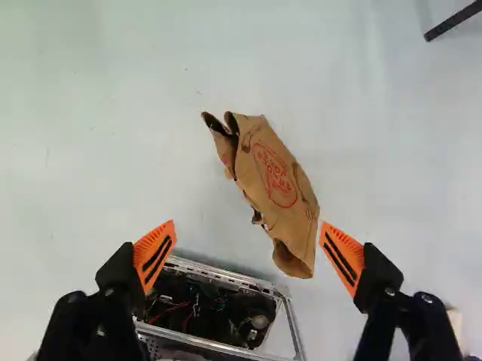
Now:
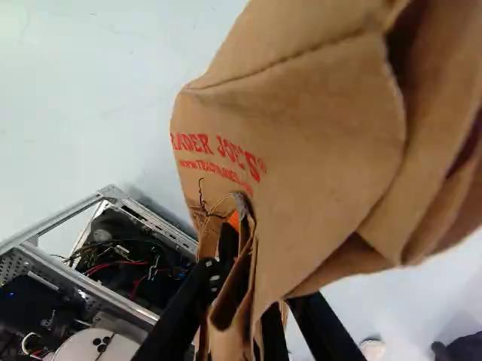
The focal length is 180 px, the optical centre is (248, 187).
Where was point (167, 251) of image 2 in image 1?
[203, 287]
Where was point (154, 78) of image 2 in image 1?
[149, 154]
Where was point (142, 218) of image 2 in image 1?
[174, 265]
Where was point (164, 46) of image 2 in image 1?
[148, 129]
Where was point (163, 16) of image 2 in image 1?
[141, 110]
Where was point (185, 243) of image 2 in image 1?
[217, 275]
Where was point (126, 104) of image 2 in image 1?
[136, 180]
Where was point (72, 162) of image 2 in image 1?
[109, 241]
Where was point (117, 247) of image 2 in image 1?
[161, 296]
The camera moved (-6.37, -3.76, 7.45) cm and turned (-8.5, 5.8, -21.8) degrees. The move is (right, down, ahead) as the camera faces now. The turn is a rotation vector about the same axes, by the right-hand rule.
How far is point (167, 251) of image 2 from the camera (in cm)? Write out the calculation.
In image 1: (203, 287)
Lens distortion: small
With the camera's turn undone = (203, 287) rotated by (8.5, -5.8, 21.8) degrees = (158, 232)
Shift in y = 232 - 251 = -19 px
Pixels from centre = 232 - 187 = 45 px
Depth = (focal length * move down - pixels from centre * move ahead) / shift = (180 * (-3.76) - 45 * 7.45) / (-19) = (-676.8 - 335.25) / (-19) = -1012.05 / (-19) = 53.3 cm
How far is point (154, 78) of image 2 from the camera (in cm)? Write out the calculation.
In image 1: (149, 154)
Lens distortion: small
With the camera's turn undone = (149, 154) rotated by (8.5, -5.8, 21.8) degrees = (145, 80)
Shift in x = 145 - 154 = -9 px, too small to triangulate
Estimated depth: about 47.5 cm
